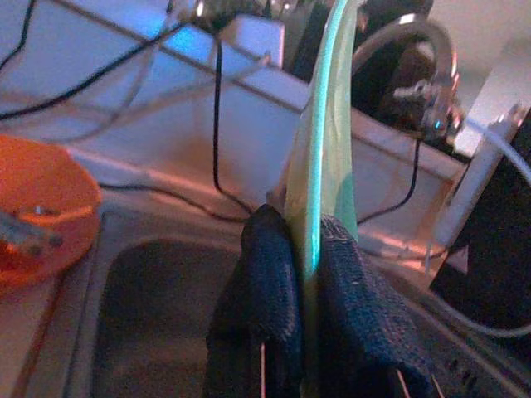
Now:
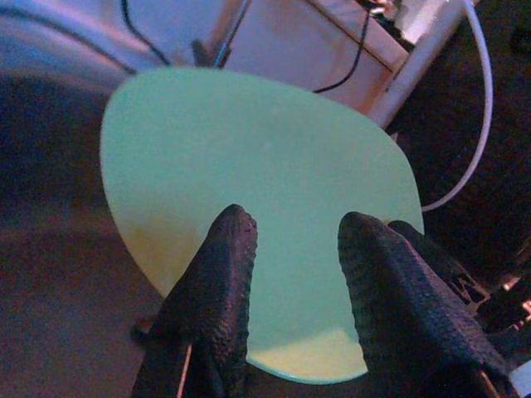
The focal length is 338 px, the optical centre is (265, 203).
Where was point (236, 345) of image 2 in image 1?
on the gripper
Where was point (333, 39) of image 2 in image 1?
[388, 166]
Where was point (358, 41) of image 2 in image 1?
[413, 164]
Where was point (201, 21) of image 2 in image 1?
[271, 170]
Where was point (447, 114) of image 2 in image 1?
[517, 230]
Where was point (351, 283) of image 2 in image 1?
on the gripper
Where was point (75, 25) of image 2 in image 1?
[177, 187]
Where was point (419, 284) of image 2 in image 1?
on the gripper
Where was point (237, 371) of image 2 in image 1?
on the gripper
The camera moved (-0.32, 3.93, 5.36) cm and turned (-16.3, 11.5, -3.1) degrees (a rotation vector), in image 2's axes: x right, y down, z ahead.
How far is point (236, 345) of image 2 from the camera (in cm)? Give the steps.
Match in image 1: it moves with the camera, so can't triangulate
Estimated depth ≈ 6.2 cm
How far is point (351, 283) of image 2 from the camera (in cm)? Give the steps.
Match in image 1: it moves with the camera, so can't triangulate
Estimated depth ≈ 8.8 cm
